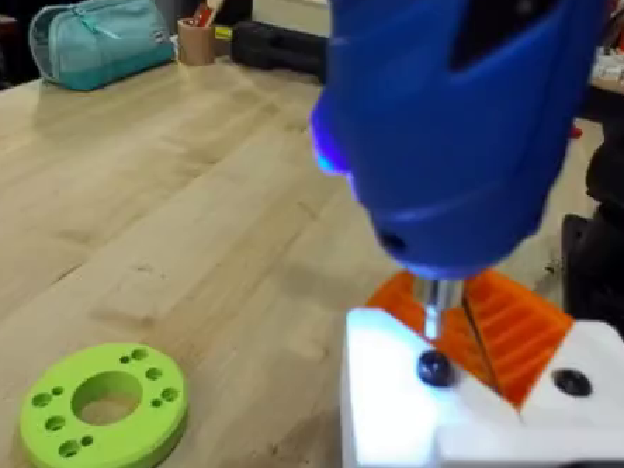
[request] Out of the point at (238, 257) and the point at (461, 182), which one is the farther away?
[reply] The point at (238, 257).
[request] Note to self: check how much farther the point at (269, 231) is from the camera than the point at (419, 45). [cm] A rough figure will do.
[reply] 41 centimeters.
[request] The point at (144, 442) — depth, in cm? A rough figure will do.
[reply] 28 centimeters.
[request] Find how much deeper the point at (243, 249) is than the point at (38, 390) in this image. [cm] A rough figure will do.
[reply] 16 centimeters.
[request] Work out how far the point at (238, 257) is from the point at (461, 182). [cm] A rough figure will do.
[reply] 37 centimeters.
